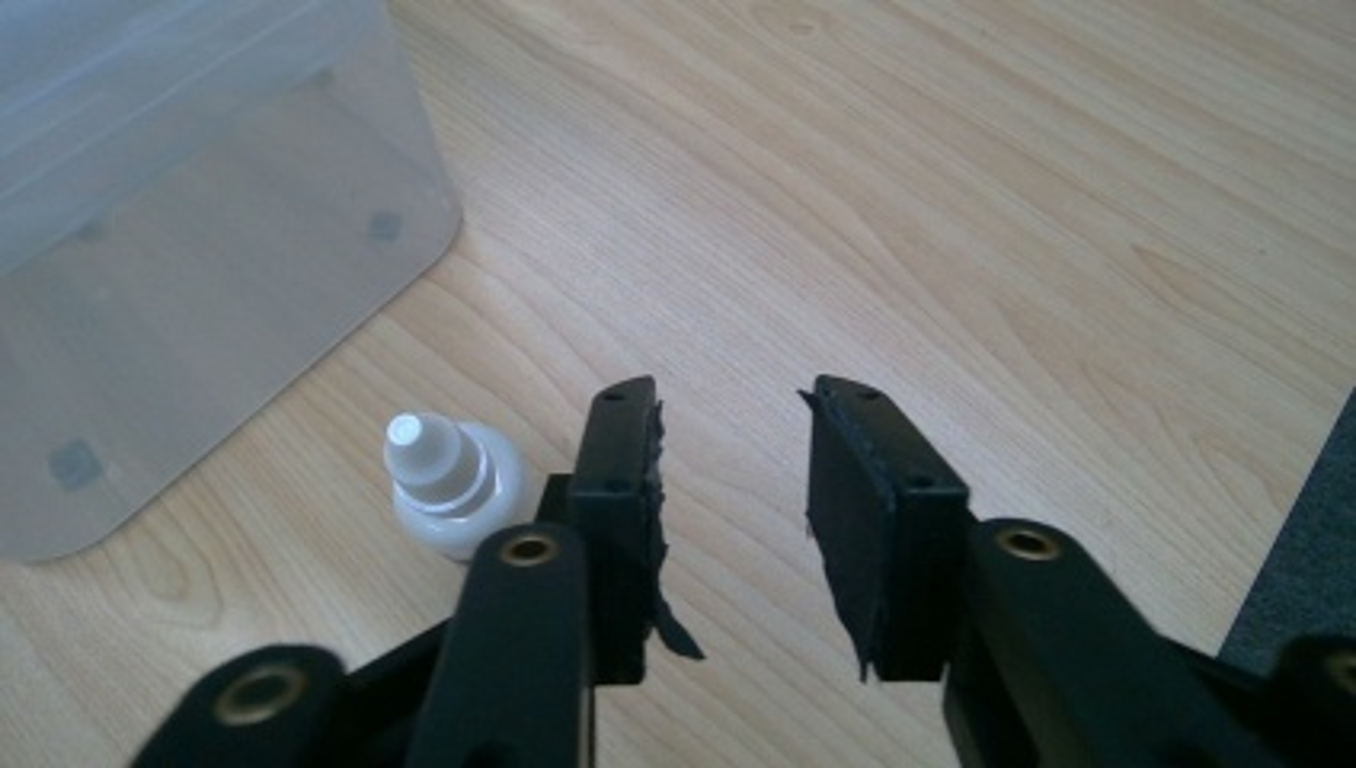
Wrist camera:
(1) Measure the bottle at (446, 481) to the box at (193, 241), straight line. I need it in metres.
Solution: About 0.088 m.
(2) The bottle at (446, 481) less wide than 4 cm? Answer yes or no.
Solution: Yes.
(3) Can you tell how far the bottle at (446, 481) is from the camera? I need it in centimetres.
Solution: Roughly 13.9 cm.
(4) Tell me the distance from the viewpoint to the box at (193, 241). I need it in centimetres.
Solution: Looks like 16.1 cm.
